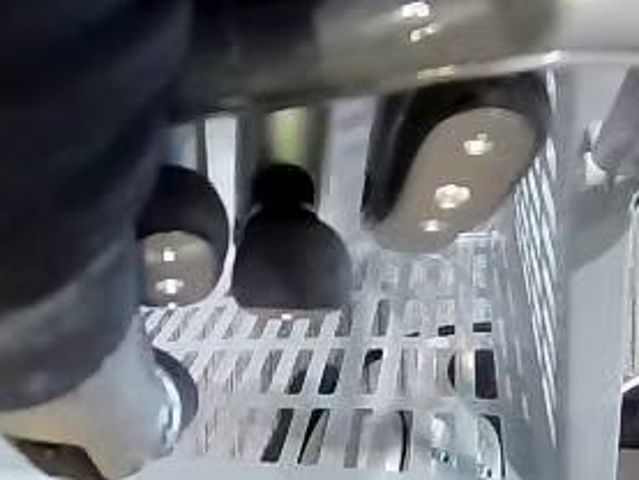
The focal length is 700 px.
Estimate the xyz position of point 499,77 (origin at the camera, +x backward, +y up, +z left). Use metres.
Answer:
(-0.080, 0.016, -0.017)

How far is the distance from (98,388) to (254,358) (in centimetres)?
25.9

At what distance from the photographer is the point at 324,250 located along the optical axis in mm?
124

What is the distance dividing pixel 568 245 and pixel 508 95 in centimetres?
11.1

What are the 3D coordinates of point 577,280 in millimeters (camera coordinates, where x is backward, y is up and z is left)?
(-186, -11, -59)

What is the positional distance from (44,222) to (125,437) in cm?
4.8

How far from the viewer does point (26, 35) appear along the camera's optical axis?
0.050 meters

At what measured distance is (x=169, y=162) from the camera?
100 mm

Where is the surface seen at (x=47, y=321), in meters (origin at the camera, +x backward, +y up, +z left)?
(-0.068, -0.008, 0.028)

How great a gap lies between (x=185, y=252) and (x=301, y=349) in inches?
9.93

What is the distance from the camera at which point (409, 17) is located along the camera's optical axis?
0.069m

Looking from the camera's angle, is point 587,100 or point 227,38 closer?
point 227,38

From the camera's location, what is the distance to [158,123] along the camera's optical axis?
66 millimetres

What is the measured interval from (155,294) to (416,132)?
0.043 metres

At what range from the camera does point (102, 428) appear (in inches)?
3.59

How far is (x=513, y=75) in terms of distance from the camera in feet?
0.266

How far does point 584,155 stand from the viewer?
0.152 meters

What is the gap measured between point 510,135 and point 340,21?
0.085 feet

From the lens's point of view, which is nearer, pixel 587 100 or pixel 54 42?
pixel 54 42

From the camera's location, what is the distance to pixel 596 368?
0.198m
